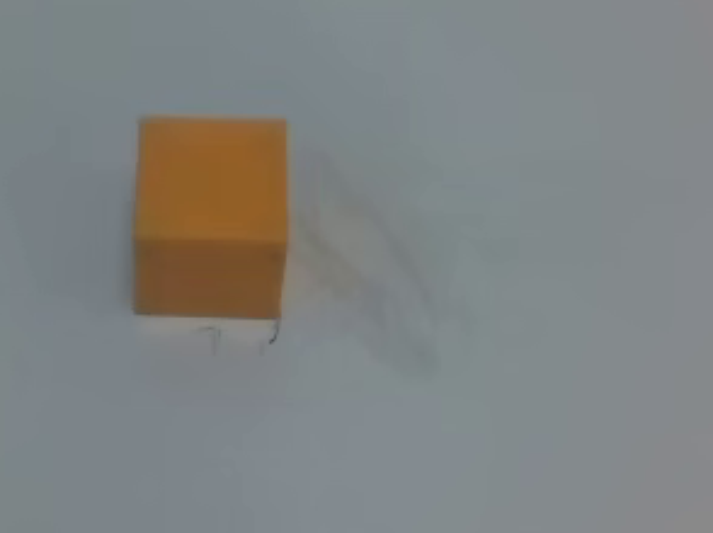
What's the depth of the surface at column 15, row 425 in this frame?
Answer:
14.8 inches
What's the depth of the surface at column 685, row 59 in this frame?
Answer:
18.2 inches
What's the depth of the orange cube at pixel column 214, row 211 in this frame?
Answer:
14.1 inches
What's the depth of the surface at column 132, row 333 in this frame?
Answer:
15.5 inches
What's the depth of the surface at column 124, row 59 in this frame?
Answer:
17.6 inches
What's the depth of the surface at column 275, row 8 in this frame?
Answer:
18.2 inches
